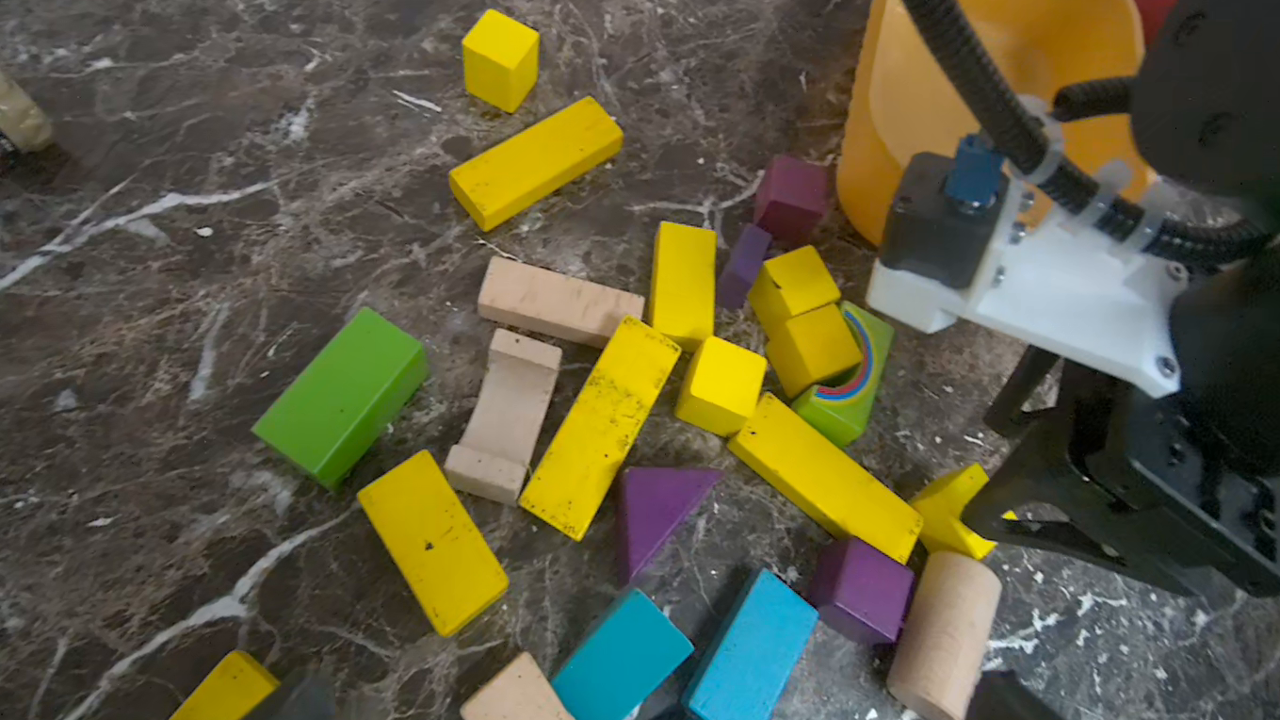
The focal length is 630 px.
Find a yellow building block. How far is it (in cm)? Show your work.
Location: (600, 428)
Edge pixels: (548, 523), (653, 328)
Span in pixels = √((653 - 548)² + (523 - 328)²) = 221 px
Actual span ≈ 8.9 cm
Depth = focal length × actual span / span in pixels = 630 × 8.9 / 221 = 25.4 cm
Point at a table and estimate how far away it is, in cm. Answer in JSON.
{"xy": [49, 418], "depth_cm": 24.5}
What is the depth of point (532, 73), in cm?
34.9
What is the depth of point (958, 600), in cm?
26.6
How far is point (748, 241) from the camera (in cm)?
31.2
